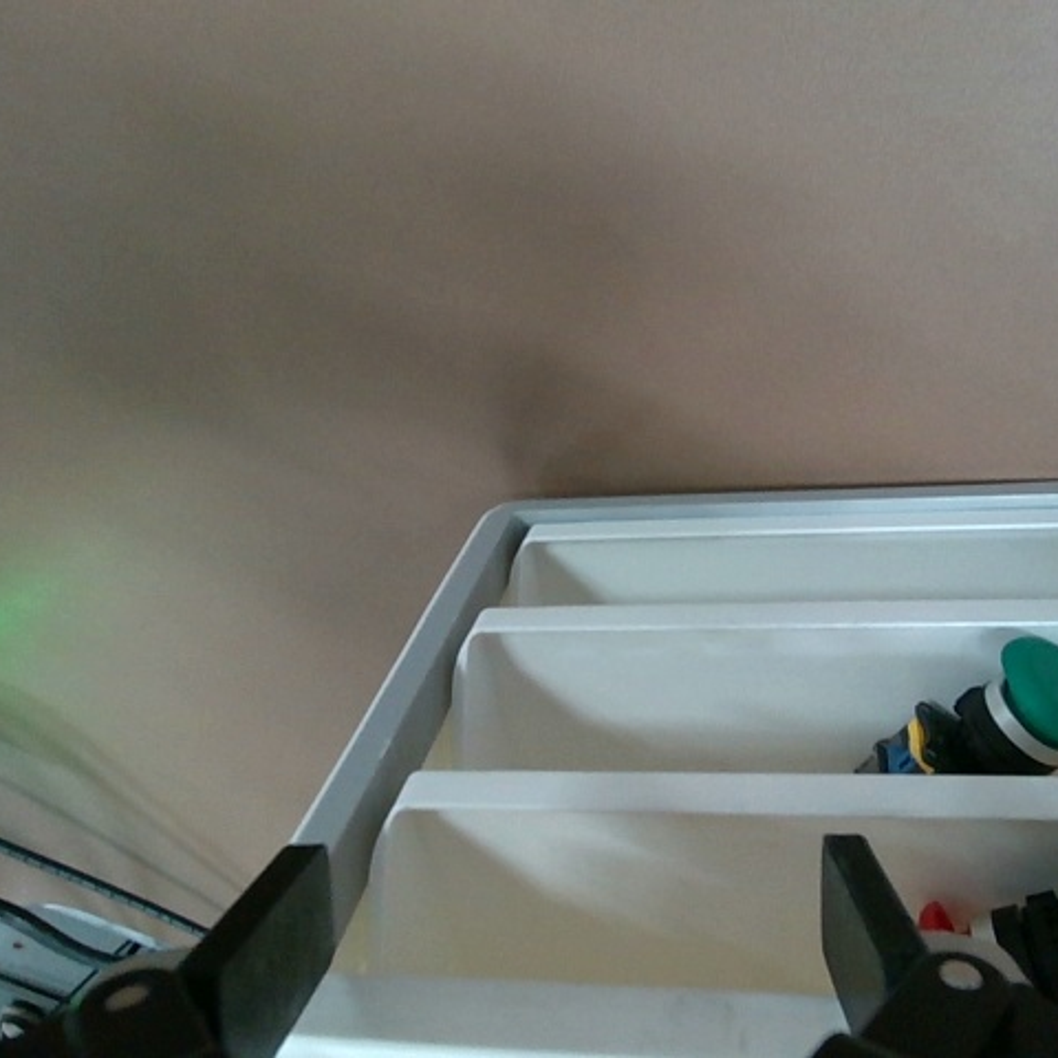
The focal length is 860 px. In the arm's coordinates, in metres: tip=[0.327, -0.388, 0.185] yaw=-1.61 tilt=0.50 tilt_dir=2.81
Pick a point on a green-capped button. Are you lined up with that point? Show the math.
Green-capped button: at (1056, 695)
Where the gripper would land: (683, 434)
Gap right in the picture ~ 0.113 m
Gap up in the picture ~ -0.021 m
Picture right, in the arm's axes = (cos(yaw), sin(yaw)) = (cos(-1.61), sin(-1.61)) = (-0.039, -0.999)
Picture up, in the arm's axes = (-sin(yaw), cos(yaw)) = (0.999, -0.039)
Move = gap right * picture right + gap up * picture up = 0.113 * (-0.039, -0.999) + (-0.021) * (0.999, -0.039) = (-0.025, -0.112) m
Target = tip + move = (0.327, -0.388) + (-0.025, -0.112) = (0.302, -0.500) m
Length of the move = sqrt((-0.025)**2 + (-0.112)**2) = 0.115 m
Lined up (within 0.02 m)? 0.115 >= 0.02, so no
